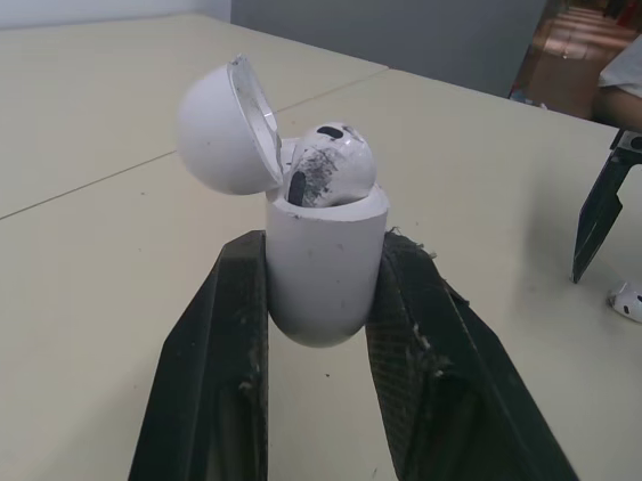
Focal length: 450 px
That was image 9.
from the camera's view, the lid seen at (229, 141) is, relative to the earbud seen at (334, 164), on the left.
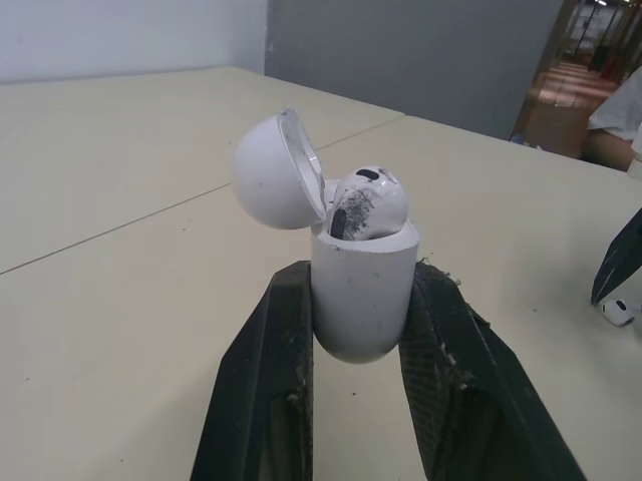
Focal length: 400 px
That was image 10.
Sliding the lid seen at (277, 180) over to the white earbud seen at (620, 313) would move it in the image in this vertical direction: down.
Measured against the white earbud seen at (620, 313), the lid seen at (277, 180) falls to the left in the image.
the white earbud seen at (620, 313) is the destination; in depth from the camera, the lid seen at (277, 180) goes farther
